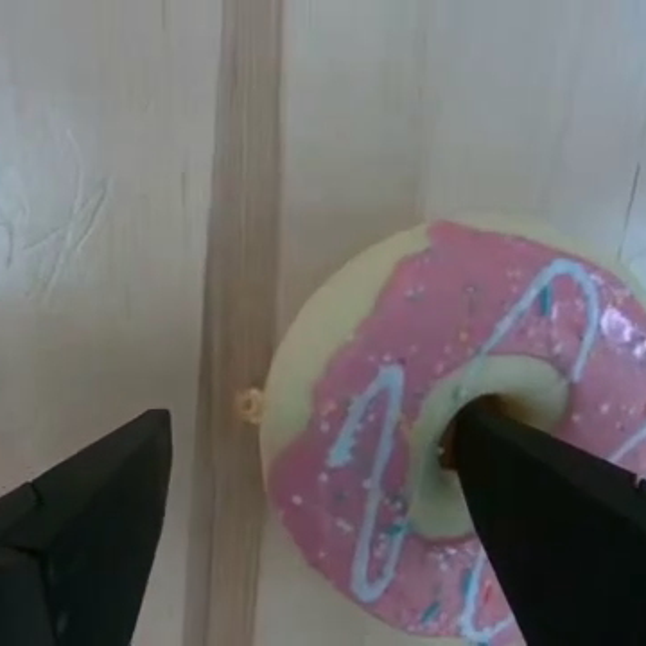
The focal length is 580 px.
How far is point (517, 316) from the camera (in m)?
0.093
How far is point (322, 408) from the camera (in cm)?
9.5
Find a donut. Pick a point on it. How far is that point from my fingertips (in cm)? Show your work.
Where the fingertips would meet: pixel (321, 430), depth ≈ 11.0 cm
Donut: pixel (472, 311), depth ≈ 9.3 cm
Ahead = object depth - fingertip depth = 9.3 - 11.0 = -1.7 cm
Right of the fingertips ≈ 2.3 cm
Down from the fingertips ≈ -2.2 cm
Distance = √(ahead² + right² + down²) = √((-1.7)² + 2.3² + (-2.2)²) = 3.6 cm
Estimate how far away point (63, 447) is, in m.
0.120
